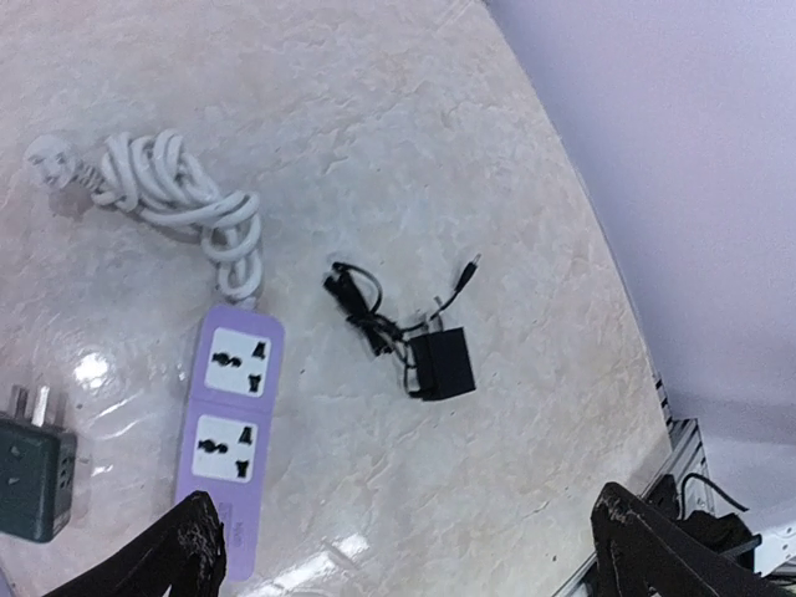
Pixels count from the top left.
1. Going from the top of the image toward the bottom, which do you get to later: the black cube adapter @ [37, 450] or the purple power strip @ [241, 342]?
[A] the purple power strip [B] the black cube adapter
[B]
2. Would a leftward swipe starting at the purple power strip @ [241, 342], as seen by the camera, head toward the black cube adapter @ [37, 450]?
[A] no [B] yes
[B]
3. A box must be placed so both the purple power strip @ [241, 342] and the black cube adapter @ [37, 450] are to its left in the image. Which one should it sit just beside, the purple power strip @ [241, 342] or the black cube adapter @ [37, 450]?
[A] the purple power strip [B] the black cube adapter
[A]
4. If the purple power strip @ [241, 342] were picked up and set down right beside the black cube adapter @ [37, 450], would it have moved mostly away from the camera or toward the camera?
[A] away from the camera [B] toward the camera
[B]
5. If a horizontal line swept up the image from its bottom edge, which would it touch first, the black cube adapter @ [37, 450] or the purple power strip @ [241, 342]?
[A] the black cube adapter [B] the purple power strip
[A]
